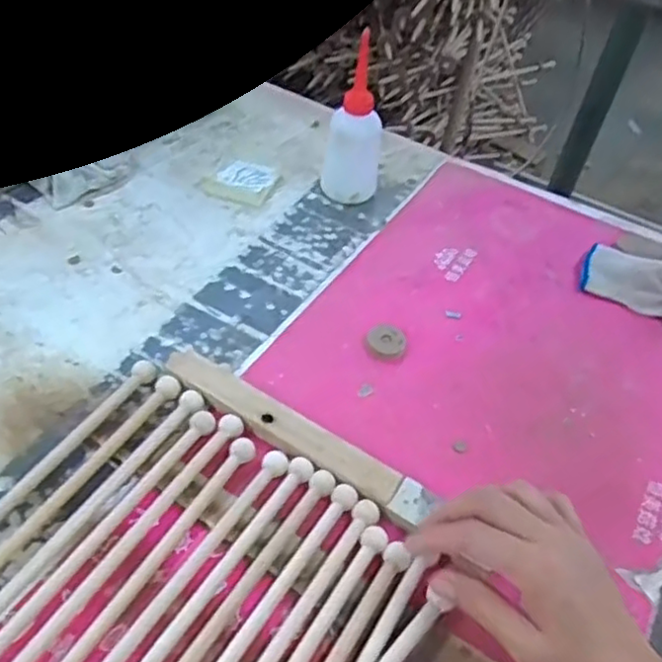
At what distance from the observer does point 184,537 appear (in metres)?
0.45

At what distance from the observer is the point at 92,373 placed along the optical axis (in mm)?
541

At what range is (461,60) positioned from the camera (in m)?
1.36

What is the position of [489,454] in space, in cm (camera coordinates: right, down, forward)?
(12.7, 9.8, 52.2)

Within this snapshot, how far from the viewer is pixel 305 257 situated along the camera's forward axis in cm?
66.2

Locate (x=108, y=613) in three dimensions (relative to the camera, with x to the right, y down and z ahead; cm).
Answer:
(-14.1, 17.8, 41.3)

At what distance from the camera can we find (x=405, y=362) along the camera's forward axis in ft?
1.89

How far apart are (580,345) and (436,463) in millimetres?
192

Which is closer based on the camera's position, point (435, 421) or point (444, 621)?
point (444, 621)

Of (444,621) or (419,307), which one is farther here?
(419,307)

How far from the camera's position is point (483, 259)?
0.68m

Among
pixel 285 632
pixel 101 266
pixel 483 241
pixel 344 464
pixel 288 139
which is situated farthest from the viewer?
pixel 288 139

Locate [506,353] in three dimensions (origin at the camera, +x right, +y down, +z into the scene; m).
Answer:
(0.160, 0.020, 0.595)

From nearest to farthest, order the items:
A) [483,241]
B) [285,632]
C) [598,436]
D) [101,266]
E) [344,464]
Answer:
[285,632]
[344,464]
[598,436]
[101,266]
[483,241]

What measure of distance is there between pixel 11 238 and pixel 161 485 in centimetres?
32.6

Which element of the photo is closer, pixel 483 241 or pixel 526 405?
pixel 526 405

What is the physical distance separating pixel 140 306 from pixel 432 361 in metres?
0.27

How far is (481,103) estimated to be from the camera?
5.570ft

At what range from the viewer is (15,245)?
2.088ft

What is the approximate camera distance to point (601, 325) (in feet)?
2.04

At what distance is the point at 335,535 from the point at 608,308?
365mm

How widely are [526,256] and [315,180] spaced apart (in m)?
0.25

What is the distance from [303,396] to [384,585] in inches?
6.86
